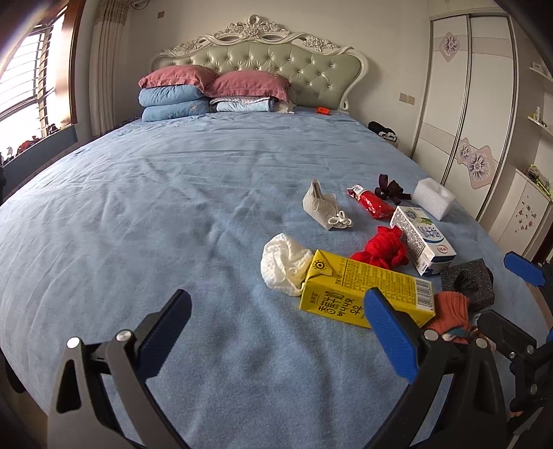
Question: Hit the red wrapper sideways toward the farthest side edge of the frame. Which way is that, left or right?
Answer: left

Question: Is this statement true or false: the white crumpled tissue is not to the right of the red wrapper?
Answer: true

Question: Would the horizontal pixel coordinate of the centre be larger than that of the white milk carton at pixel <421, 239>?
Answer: no

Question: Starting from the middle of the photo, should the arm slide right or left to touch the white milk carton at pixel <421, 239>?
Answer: right

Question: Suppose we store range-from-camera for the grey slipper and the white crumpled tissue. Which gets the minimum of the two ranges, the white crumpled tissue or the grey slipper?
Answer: the white crumpled tissue

